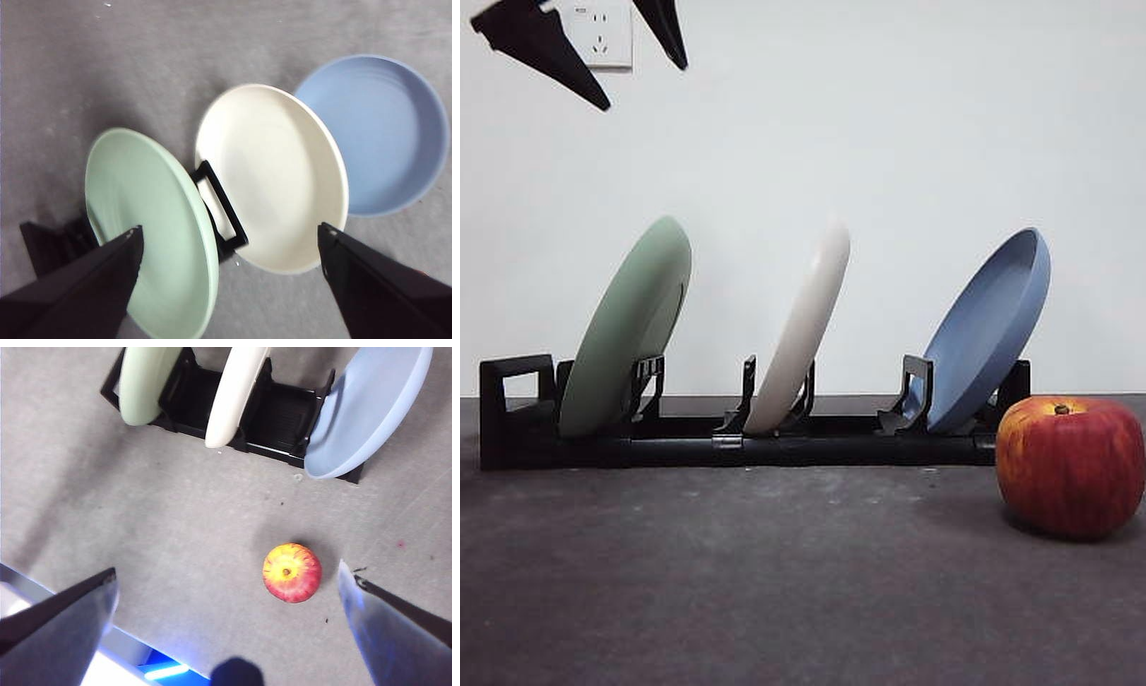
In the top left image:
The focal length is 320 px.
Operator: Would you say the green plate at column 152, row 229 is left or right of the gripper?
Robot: Left!
